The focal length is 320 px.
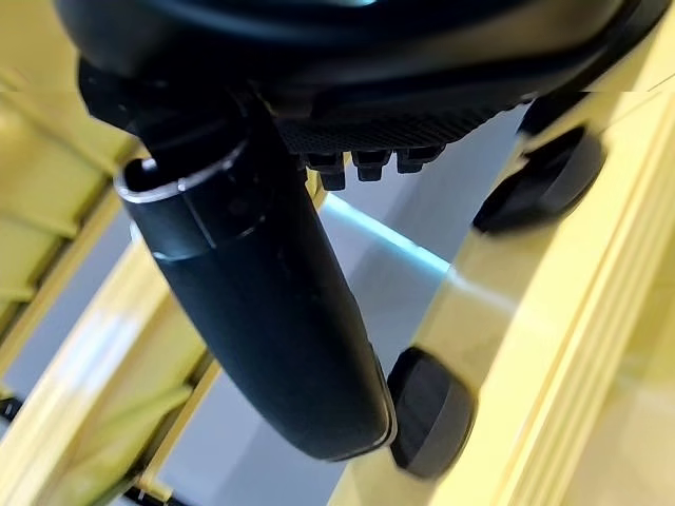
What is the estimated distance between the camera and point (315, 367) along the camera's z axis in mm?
73

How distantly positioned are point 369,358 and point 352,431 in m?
0.023

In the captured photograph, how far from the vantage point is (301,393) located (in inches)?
2.99

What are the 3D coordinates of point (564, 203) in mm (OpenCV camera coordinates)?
(306, -76, 425)

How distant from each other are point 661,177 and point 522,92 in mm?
411

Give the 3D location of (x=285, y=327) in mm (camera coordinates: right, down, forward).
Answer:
(-11, 14, 66)

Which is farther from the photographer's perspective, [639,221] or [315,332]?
[639,221]

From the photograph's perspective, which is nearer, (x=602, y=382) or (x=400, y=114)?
(x=400, y=114)

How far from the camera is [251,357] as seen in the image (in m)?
0.069

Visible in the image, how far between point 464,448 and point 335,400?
382 millimetres

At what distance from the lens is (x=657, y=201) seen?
0.318 metres

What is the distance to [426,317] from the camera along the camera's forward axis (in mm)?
720

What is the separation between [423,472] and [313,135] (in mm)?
445

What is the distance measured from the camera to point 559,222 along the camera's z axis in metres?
0.439

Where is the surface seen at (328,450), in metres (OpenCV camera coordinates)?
(-0.002, 0.055, 0.091)

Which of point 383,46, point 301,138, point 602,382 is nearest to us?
point 383,46

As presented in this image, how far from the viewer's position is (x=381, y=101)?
0.053m

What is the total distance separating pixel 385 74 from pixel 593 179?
0.489m

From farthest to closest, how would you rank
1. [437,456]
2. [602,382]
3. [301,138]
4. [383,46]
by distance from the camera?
[437,456]
[602,382]
[301,138]
[383,46]

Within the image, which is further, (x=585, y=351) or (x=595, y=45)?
(x=585, y=351)

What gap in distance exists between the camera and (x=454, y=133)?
2.55 inches

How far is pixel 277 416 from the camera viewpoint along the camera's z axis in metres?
0.080

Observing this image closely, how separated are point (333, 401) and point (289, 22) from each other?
0.253 feet
